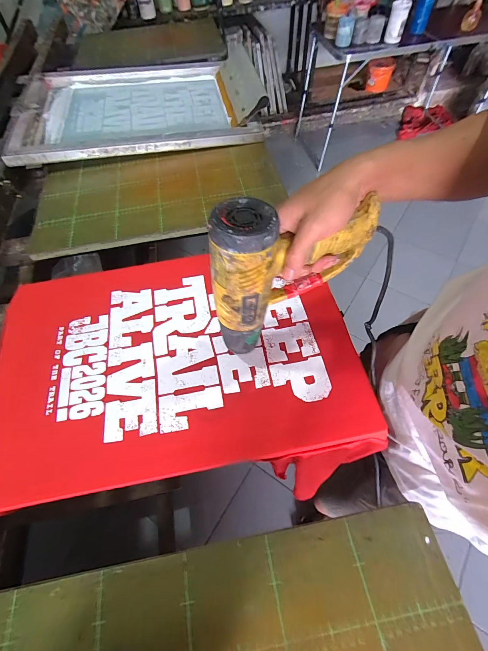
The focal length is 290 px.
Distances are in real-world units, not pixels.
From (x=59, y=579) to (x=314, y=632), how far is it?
0.304 meters

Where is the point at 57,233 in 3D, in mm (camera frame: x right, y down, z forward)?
(-426, -208, 657)

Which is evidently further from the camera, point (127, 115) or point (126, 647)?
point (127, 115)

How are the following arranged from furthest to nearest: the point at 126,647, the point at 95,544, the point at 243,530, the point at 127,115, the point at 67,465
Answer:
1. the point at 243,530
2. the point at 95,544
3. the point at 127,115
4. the point at 67,465
5. the point at 126,647

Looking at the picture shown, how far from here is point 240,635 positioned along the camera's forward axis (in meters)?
0.313

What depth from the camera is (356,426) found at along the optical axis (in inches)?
16.65

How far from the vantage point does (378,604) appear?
12.76 inches

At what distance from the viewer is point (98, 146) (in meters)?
0.754

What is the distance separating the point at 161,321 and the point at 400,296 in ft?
5.551

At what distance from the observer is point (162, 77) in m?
0.991

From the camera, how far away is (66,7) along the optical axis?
161.5 cm

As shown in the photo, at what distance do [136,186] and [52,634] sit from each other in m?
0.815

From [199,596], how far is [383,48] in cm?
257.0

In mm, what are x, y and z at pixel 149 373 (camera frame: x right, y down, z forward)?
(-155, 80, 474)

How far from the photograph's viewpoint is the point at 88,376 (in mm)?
474

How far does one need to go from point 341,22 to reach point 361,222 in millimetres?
2218

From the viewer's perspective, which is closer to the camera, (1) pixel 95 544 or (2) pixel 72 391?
(2) pixel 72 391

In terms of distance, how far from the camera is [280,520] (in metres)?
1.196

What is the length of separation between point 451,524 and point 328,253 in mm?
437

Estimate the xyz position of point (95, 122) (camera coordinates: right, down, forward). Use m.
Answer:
(-0.439, -0.596, 0.855)

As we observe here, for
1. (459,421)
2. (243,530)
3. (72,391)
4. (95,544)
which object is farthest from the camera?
(243,530)

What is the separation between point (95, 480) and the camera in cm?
39.4

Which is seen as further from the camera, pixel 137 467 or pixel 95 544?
pixel 95 544
